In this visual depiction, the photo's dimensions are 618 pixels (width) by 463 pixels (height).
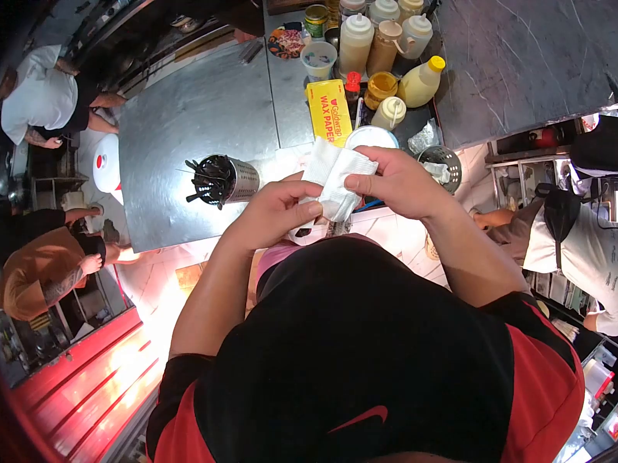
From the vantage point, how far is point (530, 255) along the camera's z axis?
1.942ft

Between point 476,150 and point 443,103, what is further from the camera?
point 476,150

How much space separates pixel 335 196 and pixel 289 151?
28.7cm

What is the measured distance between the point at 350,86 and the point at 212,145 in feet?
1.40

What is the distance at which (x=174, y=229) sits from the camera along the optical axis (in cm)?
69.2

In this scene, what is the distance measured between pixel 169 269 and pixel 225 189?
4.185ft

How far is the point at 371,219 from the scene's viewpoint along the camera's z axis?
1.41m

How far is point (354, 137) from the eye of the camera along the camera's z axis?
0.50m

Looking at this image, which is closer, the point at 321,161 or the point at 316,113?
the point at 321,161

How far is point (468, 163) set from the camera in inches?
48.07

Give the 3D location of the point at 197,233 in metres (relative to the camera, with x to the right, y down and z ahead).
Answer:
(-0.359, 0.003, 0.701)

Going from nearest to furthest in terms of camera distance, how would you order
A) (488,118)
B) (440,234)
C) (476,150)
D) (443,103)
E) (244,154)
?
(440,234), (488,118), (443,103), (244,154), (476,150)

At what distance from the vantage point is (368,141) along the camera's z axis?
49.9 centimetres

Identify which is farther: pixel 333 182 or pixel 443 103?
pixel 443 103

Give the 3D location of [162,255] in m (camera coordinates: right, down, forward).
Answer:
(-1.039, 0.157, 1.426)

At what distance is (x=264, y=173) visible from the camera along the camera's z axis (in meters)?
0.67

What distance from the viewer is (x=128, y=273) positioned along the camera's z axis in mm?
1352

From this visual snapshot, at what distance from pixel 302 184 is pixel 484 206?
151.7cm

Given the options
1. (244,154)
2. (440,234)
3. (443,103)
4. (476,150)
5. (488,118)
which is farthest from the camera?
(476,150)

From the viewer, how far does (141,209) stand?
676mm

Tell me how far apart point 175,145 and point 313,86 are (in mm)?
453

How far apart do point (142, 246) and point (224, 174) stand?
47.2cm

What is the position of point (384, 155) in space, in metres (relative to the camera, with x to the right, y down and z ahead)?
(0.095, -0.099, 0.283)
